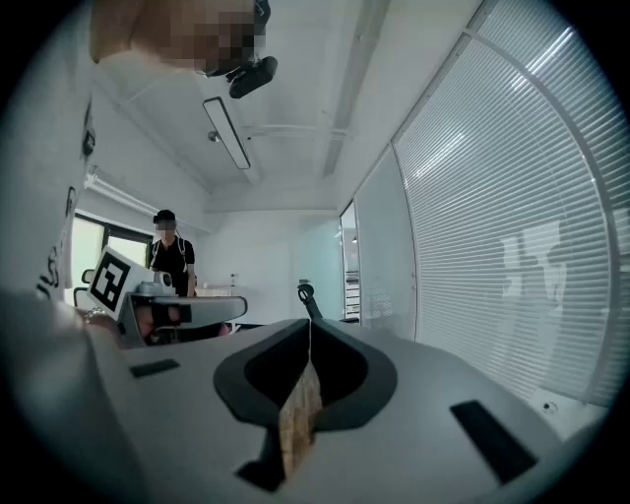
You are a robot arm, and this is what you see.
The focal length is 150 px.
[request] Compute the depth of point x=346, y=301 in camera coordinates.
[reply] 3036mm.
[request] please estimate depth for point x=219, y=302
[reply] 139mm.
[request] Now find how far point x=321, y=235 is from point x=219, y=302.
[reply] 3062mm.
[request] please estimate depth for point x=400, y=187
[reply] 1141mm.
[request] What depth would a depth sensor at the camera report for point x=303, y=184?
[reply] 3320mm.
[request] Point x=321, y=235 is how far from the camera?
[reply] 3173mm.
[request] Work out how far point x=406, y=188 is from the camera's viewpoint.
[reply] 1067mm.
